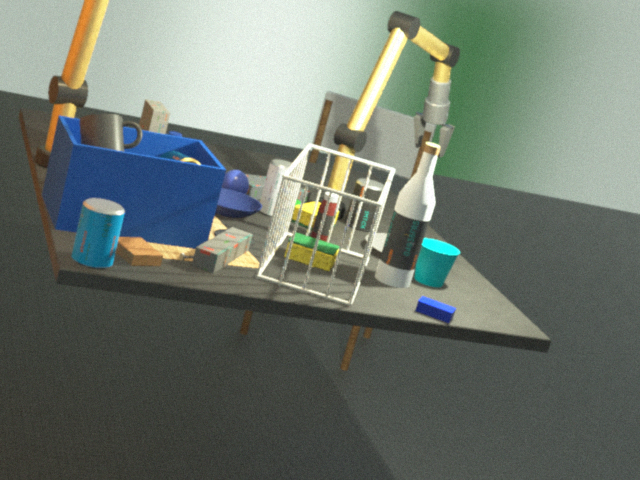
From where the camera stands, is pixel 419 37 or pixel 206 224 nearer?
pixel 206 224

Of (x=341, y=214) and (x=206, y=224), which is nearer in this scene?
(x=206, y=224)

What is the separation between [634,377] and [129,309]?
211.7cm

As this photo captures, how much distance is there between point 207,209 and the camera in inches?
93.23

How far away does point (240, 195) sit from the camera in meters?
2.74

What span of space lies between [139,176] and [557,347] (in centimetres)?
312.5

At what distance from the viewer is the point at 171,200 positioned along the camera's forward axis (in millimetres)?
2336

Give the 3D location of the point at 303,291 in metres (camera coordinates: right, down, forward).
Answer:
(-0.032, 0.098, 2.313)

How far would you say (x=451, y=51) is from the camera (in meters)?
3.06

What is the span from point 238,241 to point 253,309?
19.8cm

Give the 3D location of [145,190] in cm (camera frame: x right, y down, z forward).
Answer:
(-33.3, -9.5, 231.1)

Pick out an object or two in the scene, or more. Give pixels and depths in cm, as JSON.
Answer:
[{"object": "mug", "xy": [106, 131], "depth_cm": 229.8}, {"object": "ball", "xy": [236, 181], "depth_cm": 276.9}]

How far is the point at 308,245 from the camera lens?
2.48 m

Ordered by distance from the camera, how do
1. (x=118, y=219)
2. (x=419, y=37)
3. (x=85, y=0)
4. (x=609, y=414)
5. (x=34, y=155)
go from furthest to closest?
1. (x=609, y=414)
2. (x=419, y=37)
3. (x=34, y=155)
4. (x=85, y=0)
5. (x=118, y=219)

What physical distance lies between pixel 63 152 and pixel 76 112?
4.51 meters

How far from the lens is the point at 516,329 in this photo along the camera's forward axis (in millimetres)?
2451

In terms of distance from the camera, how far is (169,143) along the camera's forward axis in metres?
2.50

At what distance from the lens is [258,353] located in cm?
414.6
